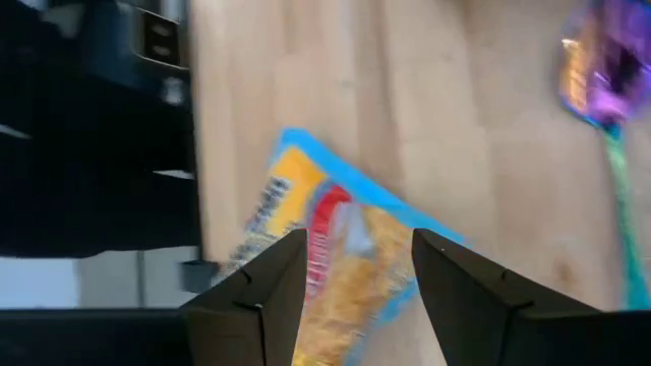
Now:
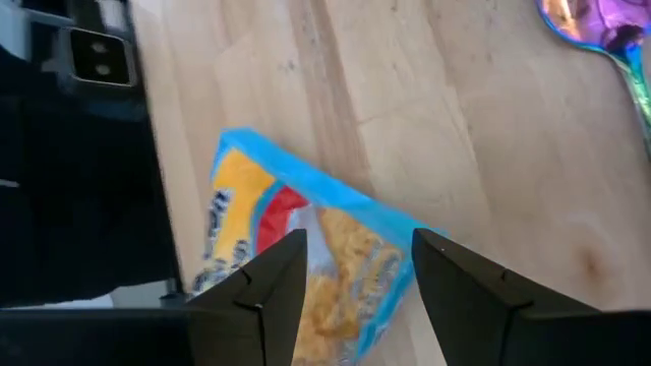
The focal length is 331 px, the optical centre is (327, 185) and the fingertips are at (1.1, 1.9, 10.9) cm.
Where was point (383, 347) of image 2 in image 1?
[406, 319]
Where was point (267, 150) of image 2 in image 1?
[322, 153]
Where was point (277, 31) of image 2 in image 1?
[339, 50]
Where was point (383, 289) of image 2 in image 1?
[411, 273]
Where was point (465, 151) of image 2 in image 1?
[484, 178]
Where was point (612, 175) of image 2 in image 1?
[590, 215]
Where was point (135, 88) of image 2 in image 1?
[185, 72]
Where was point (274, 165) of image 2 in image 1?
[325, 165]
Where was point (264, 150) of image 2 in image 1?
[321, 153]
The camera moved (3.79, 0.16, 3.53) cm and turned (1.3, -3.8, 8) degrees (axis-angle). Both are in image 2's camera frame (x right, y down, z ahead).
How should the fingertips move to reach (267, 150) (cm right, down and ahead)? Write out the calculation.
Match in image 1: (322, 153)
Lens distortion: small
Without the rotation = (322, 153) rotated by (-1.3, 3.8, -8) degrees = (340, 160)
Disparity in x = 340 - 267 = 73 px
Pixels from centre = 340 - 327 = 13 px
Depth = (focal length × move right - pixels from centre × move ahead) / disparity = (331 × 3.79 - 13 × 3.53) / 73 = (1254.49 - 45.89) / 73 = 1208.6 / 73 = 16.6 cm
Right of the camera = (x - centre x) × depth / focal length = (267 - 327) × 16.6 / 331 = -3.0 cm
Down from the camera = (y - centre y) × depth / focal length = (150 - 185) × 16.6 / 331 = -1.8 cm
Offset = (right, down, depth) - fingertips = (-3.0, -1.8, 16.6) - (1.1, 1.9, 10.9) = (-4.1, -3.7, 5.7) cm
Between the fingers? no
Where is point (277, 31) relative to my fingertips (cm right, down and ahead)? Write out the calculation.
Match in image 1: (339, 50)
Lens distortion: small
Without the rotation = (339, 50) rotated by (-1.3, 3.8, -8) degrees = (342, 56)
Disparity in x = 342 - 277 = 65 px
Pixels from centre = 342 - 327 = 15 px
Depth = (focal length × move right - pixels from centre × move ahead) / disparity = (331 × 3.79 - 15 × 3.53) / 65 = (1254.49 - 52.95) / 65 = 1201.54 / 65 = 18.5 cm
Right of the camera = (x - centre x) × depth / focal length = (277 - 327) × 18.5 / 331 = -2.8 cm
Down from the camera = (y - centre y) × depth / focal length = (31 - 185) × 18.5 / 331 = -8.6 cm
Offset = (right, down, depth) - fingertips = (-2.8, -8.6, 18.5) - (1.1, 1.9, 10.9) = (-3.9, -10.5, 7.6) cm
Between the fingers? no
